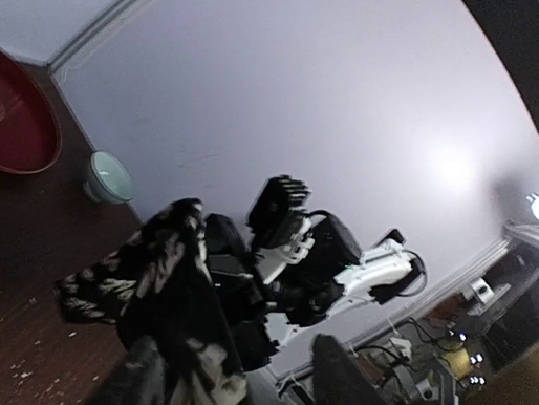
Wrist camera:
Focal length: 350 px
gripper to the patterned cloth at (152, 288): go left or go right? left
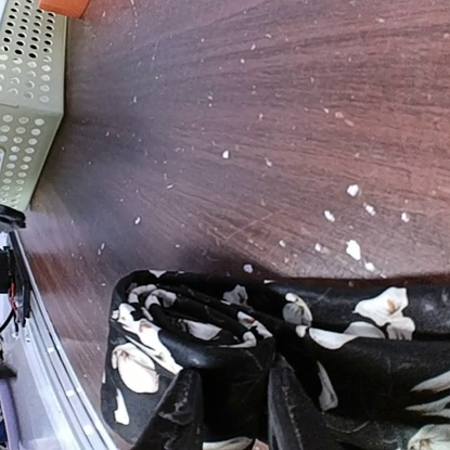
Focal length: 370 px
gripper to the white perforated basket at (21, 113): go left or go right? left
